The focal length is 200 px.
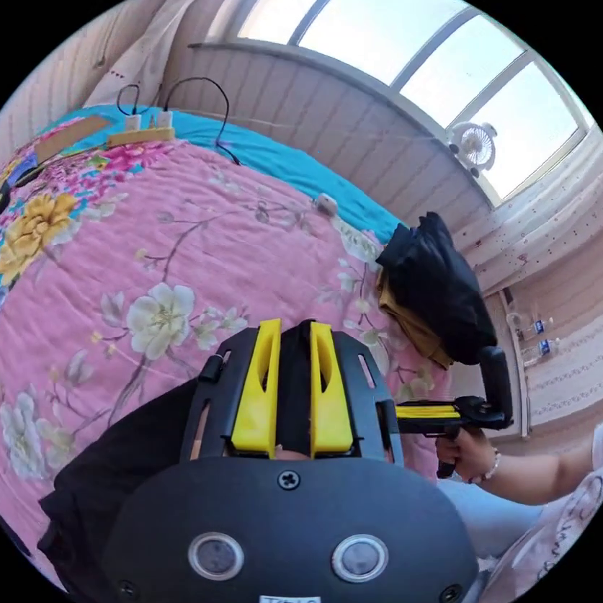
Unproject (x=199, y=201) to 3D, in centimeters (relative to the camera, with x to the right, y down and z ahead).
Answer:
(-18.8, -19.2, 33.0)

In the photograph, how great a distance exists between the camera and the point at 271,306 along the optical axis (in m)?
0.299

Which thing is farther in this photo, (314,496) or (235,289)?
(235,289)

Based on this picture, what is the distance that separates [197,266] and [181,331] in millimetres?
102

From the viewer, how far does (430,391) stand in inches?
14.17

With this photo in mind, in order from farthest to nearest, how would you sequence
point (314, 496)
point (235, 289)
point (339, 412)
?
point (235, 289)
point (339, 412)
point (314, 496)

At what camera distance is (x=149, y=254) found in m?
0.247

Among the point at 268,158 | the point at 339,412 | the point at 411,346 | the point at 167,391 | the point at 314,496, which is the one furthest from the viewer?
the point at 268,158

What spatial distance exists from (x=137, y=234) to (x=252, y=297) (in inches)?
8.69

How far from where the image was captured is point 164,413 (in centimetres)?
17.6

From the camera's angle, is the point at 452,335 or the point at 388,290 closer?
the point at 452,335

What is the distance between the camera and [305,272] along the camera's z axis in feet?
1.177

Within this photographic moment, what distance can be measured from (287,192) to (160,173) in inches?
11.59

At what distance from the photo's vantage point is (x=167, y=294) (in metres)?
0.235

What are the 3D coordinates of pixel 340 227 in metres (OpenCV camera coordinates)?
(0.094, -0.180, 0.471)

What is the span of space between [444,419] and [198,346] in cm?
33.3

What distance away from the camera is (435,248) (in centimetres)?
35.9

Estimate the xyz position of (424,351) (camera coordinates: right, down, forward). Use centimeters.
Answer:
(27.2, 10.3, 39.0)

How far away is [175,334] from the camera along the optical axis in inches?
8.65

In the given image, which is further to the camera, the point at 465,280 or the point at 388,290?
the point at 388,290

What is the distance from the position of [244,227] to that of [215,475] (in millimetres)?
363

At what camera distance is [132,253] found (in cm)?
23.5

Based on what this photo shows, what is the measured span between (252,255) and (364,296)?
0.745ft
